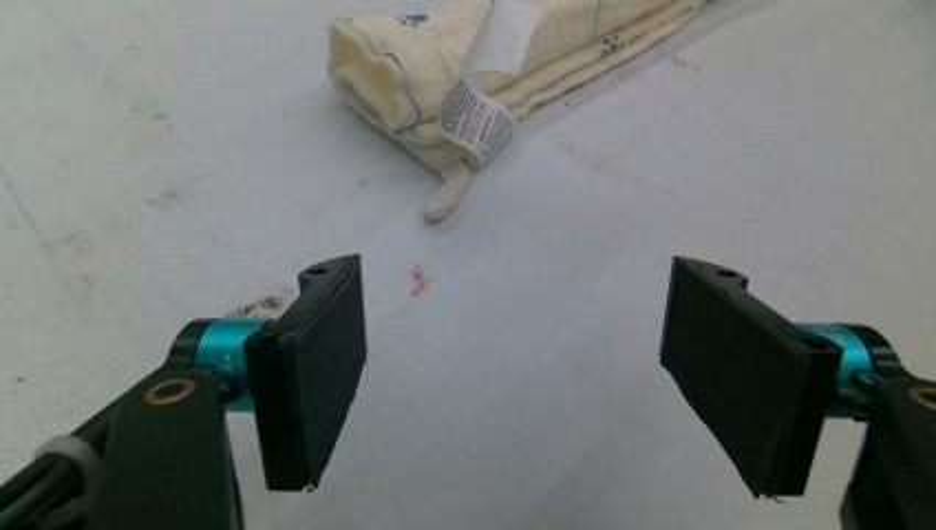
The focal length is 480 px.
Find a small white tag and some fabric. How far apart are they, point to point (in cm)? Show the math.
Small white tag: pixel (475, 120), depth ≈ 18.0 cm
Fabric: pixel (398, 54), depth ≈ 18.3 cm
Difference in the image plane ≈ 4.0 cm
Depth difference = 18.3 - 18.0 = 0.3 cm
Total distance = √(difference in the image plane² + depth difference²) = √(4.0² + 0.3²) = 4.0 cm
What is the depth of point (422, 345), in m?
0.154
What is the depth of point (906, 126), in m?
0.225
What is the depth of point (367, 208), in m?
0.187
